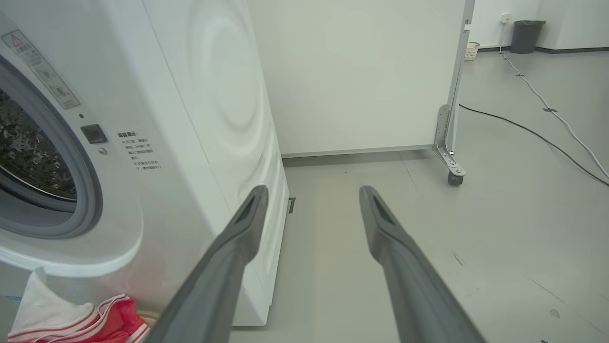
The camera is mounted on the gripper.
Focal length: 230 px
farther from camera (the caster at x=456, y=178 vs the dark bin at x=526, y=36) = The dark bin
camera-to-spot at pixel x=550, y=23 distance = 85.1 in
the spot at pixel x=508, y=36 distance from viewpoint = 97.9 in
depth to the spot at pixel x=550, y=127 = 41.5 in
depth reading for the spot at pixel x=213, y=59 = 13.7 in
